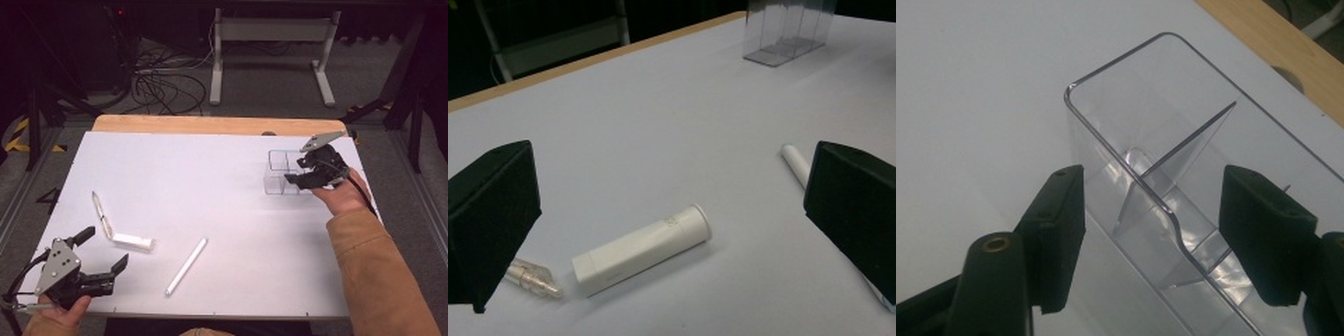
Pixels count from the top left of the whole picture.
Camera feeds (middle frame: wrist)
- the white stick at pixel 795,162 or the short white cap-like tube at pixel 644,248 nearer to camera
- the short white cap-like tube
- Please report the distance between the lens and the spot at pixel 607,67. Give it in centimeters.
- about 47.8 centimeters
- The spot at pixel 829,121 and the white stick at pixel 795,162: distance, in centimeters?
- about 9.8 centimeters
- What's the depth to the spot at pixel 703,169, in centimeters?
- about 27.5 centimeters
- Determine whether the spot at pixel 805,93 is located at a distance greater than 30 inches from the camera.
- no
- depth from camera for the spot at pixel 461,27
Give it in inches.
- about 55.9 inches
